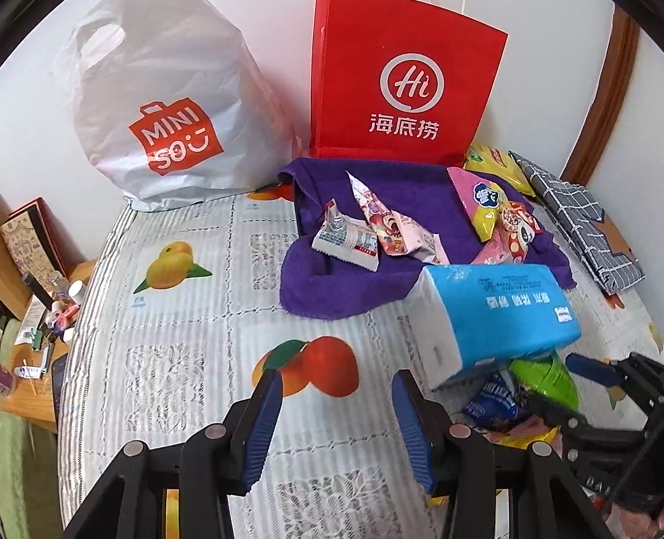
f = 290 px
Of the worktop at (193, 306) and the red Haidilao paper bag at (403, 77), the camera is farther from the red Haidilao paper bag.
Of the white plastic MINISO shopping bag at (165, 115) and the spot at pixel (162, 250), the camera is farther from the spot at pixel (162, 250).
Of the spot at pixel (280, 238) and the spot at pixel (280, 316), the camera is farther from the spot at pixel (280, 238).
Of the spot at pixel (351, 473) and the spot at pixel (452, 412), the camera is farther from the spot at pixel (452, 412).
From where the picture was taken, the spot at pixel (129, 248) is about 28.1 cm away.
